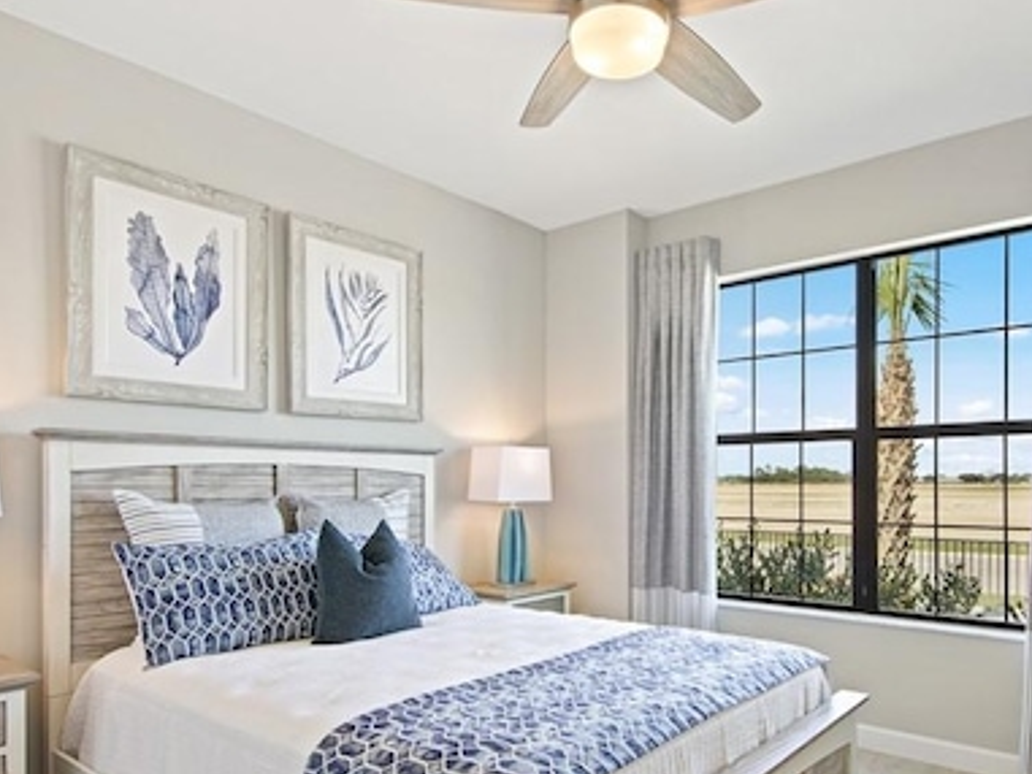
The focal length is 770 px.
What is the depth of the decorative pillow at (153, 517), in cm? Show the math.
Endpoints: (117, 511), (204, 530)
Real span ≈ 31.3 cm
Apparent span = √((204 − 117)² + (530 − 511)²) = 89 px
Depth = focal length × real span ÷ apparent span = 770 × 31.3 ÷ 89 = 270.8 cm
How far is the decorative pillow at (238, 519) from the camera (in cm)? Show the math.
Endpoints: (200, 522), (283, 521)
Real span ≈ 31.4 cm
Apparent span = √((283 − 200)² + (522 − 521)²) = 83 px
Depth = focal length × real span ÷ apparent span = 770 × 31.4 ÷ 83 = 291.3 cm
